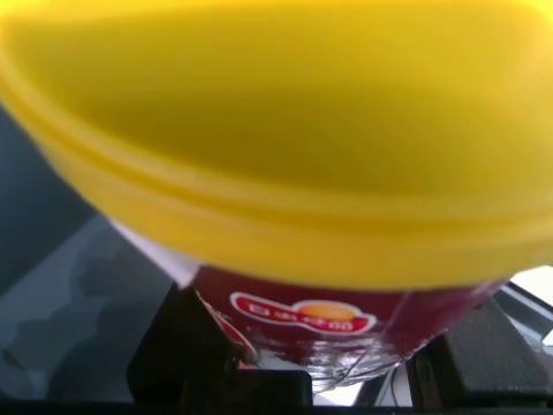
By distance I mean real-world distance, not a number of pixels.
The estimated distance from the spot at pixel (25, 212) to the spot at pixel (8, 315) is 7.2 cm.
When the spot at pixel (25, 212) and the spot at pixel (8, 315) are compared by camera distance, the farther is the spot at pixel (25, 212).
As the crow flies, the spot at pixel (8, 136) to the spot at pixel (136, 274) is 15.8 cm.
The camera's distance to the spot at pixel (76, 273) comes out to 25.0 cm.
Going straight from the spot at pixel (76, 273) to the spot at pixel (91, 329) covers 3.9 cm.
